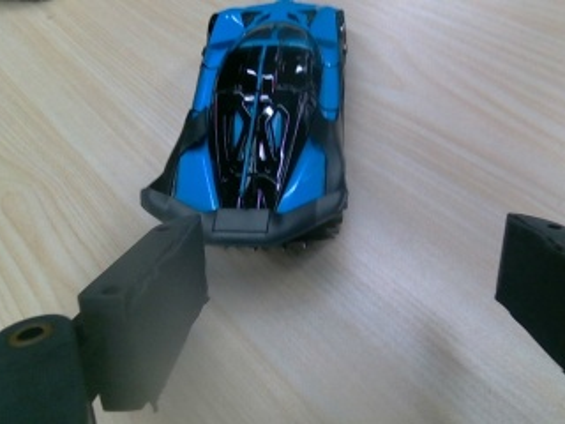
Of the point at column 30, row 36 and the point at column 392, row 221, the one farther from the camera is the point at column 30, row 36.
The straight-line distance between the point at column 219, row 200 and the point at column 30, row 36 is 7.8 in.
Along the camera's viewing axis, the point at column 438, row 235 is 5.8 in out.
